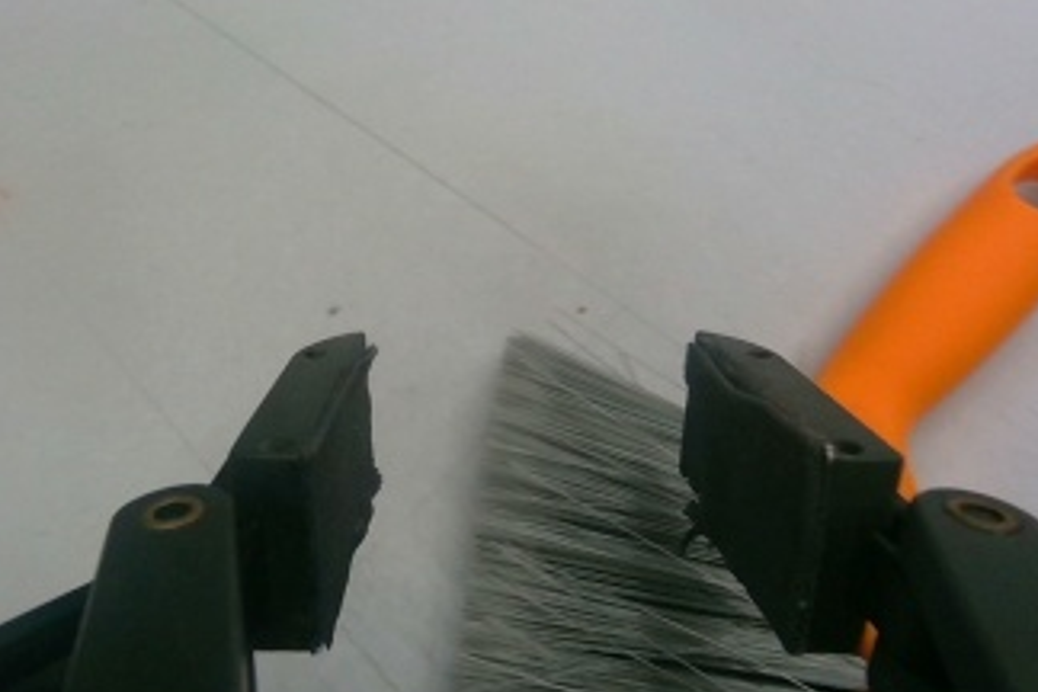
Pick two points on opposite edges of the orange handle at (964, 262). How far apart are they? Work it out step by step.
Physical size ≈ 2.6 cm
Opposite edges: (932, 234), (1026, 316)
Size in the image = √((1026 − 932)² + (316 − 234)²) = 125 px
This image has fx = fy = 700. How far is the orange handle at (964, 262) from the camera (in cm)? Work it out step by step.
Depth = focal length × physical size ÷ size in the image = 700 × 2.6 ÷ 125 = 14.6 cm
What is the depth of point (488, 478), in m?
0.14
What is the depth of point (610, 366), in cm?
15.7
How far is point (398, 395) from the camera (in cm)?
15.7
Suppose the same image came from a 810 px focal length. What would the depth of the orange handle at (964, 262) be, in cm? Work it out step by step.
Depth = focal length × physical size ÷ size in the image = 810 × 2.6 ÷ 125 = 16.8 cm
